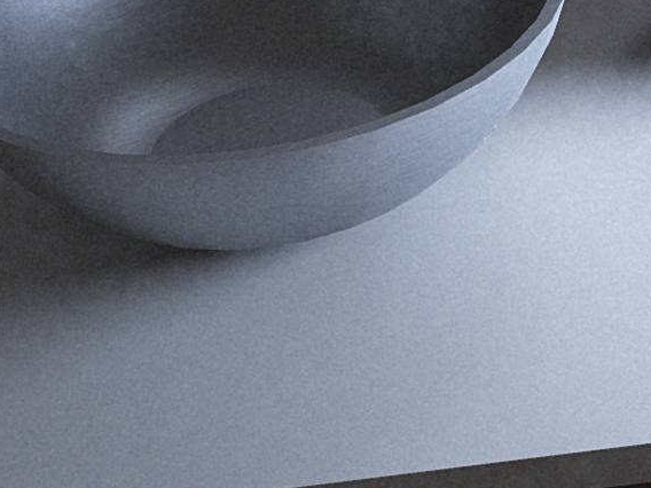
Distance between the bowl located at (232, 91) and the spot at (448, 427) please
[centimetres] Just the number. 12.9
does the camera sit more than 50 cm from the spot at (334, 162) No
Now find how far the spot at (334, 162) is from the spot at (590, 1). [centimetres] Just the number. 15.0
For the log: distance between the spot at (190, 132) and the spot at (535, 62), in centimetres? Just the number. 9.6
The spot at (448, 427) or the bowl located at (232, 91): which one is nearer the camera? spot at (448, 427)
